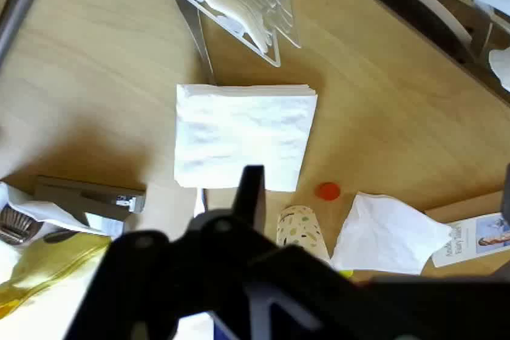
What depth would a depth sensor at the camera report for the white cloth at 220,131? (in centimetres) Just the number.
55.6
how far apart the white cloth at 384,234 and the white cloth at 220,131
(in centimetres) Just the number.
33.8
